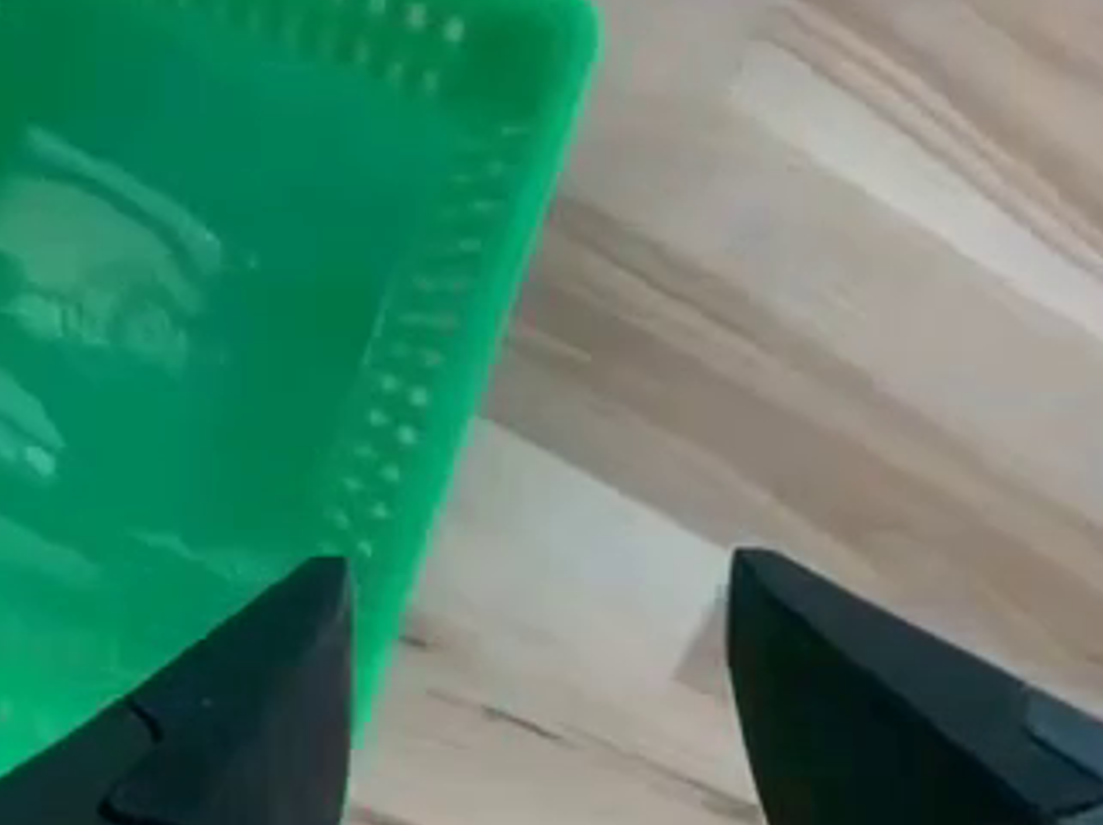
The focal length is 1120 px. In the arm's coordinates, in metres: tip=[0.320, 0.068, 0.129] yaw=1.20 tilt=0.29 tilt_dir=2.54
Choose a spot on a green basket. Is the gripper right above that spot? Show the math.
Green basket: pixel (170, 101)
Where the gripper would land: (449, 444)
Gap right in the picture ≈ -0.060 m
Gap up in the picture ≈ 0.073 m
Picture right, in the arm's axes = (cos(yaw), sin(yaw)) = (cos(1.20), sin(1.20)) = (0.362, 0.932)
Picture up, in the arm's axes = (-sin(yaw), cos(yaw)) = (-0.932, 0.362)
Move = gap right × picture right + gap up × picture up = -0.060 × (0.362, 0.932) + 0.073 × (-0.932, 0.362) = (-0.090, -0.029) m
Target = tip + move = (0.320, 0.068) + (-0.090, -0.029) = (0.230, 0.039) m
Length of the move = √((-0.090)² + (-0.029)²) = 0.095 m
Lined up (within 0.02 m)? 0.095 ≥ 0.02, so no
